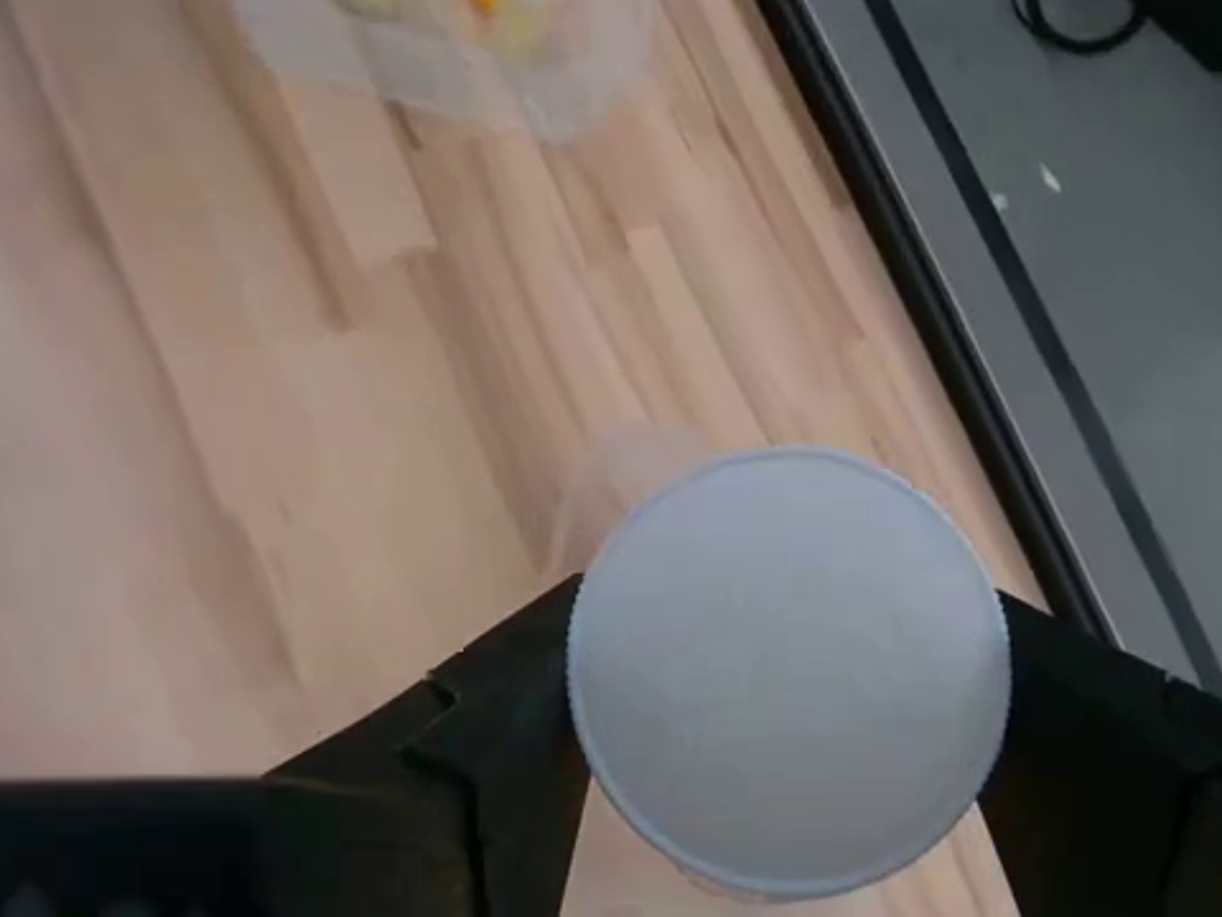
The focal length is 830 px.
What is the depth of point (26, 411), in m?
0.338
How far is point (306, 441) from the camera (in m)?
0.374
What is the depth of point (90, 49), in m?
0.379
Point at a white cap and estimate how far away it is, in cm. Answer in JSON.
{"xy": [790, 648], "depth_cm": 8.1}
